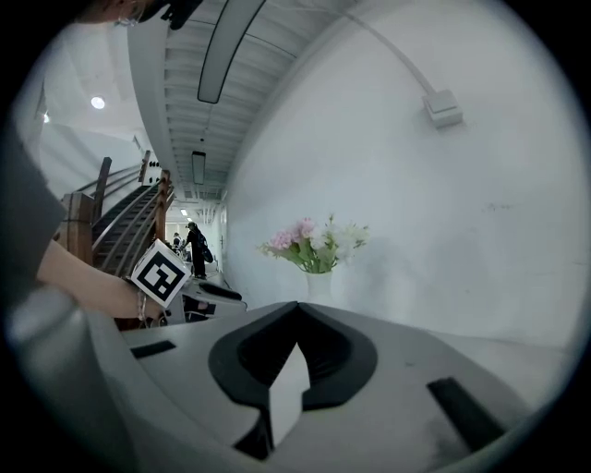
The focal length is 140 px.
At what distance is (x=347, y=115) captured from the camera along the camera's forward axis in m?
0.446

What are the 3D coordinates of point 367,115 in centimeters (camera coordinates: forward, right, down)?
(37.9, 25.9, -42.2)

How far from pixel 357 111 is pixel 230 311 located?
0.728m

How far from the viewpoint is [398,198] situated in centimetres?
33.9

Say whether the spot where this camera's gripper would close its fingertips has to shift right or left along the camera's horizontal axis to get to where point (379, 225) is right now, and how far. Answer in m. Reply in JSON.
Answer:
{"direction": "right", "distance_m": 0.265}

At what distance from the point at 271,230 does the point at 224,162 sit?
7.967 feet

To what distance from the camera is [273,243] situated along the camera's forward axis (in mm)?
270

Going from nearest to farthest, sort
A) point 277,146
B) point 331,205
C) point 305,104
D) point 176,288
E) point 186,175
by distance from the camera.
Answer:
point 176,288
point 331,205
point 305,104
point 277,146
point 186,175

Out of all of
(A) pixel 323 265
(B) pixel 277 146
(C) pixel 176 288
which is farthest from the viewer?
(B) pixel 277 146

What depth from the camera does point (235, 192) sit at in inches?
80.44

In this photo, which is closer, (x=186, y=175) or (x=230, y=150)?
(x=230, y=150)

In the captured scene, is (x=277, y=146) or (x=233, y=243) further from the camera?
(x=233, y=243)

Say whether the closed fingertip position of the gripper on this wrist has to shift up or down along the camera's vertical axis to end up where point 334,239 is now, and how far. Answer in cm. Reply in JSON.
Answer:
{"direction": "up", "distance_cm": 4.2}

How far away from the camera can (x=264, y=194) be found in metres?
1.100

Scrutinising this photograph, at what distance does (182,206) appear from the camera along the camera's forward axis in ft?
13.778

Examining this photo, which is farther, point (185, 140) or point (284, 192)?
point (185, 140)

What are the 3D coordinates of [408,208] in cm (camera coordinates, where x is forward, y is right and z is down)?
(31.7, 30.9, -6.8)

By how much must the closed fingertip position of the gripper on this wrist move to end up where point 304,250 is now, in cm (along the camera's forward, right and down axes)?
(15.8, 2.3, -1.9)

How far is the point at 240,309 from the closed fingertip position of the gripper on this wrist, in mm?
177

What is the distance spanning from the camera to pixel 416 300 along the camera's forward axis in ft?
0.951

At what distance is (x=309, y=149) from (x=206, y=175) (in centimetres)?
333.0

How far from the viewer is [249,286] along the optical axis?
59.61 inches

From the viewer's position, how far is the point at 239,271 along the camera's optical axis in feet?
6.167

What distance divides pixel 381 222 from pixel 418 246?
12.7 centimetres

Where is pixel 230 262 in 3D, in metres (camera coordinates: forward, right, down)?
(2.516, -1.266, 0.575)

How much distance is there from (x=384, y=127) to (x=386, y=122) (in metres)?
0.018

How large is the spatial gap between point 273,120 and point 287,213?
34.34 inches
